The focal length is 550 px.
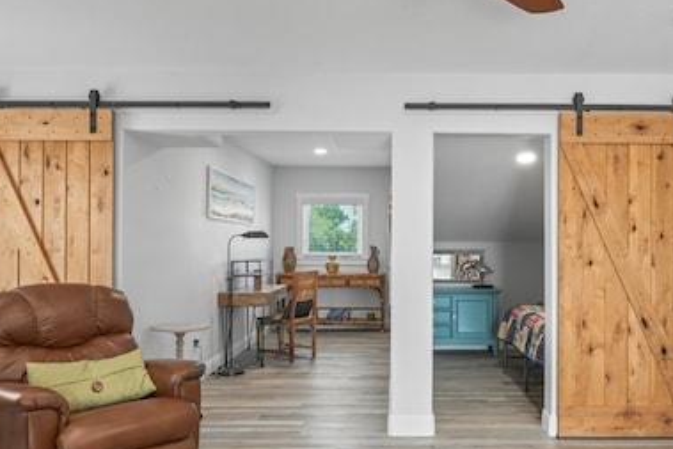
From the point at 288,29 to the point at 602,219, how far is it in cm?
235

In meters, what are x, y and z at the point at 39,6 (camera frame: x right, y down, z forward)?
(-1.48, -1.10, 3.03)

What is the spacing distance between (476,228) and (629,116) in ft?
9.31

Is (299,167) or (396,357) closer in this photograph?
(396,357)

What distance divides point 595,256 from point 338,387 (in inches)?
100

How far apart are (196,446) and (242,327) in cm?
389

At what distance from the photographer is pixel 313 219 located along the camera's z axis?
8574mm

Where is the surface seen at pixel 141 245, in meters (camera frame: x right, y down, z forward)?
(-1.45, 0.17, 4.32)

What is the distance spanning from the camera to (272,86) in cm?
392

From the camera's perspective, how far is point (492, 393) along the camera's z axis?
457cm

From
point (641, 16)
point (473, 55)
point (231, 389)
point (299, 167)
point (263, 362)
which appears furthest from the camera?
point (299, 167)

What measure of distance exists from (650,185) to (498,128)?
1.11m

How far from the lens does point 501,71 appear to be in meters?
3.67

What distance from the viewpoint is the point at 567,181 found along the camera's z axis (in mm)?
3595

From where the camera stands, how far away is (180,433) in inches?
110

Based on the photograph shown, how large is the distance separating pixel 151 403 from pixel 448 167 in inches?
135

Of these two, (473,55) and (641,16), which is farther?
(473,55)

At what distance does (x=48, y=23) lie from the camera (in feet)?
10.7

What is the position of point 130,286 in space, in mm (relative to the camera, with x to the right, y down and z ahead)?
(-1469, 461, 4132)

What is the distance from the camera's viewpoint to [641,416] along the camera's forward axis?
3.43m

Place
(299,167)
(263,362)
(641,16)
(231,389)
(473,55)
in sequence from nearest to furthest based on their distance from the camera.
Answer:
(641,16) < (473,55) < (231,389) < (263,362) < (299,167)

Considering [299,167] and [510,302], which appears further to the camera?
[299,167]

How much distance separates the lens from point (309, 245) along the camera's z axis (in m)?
8.58
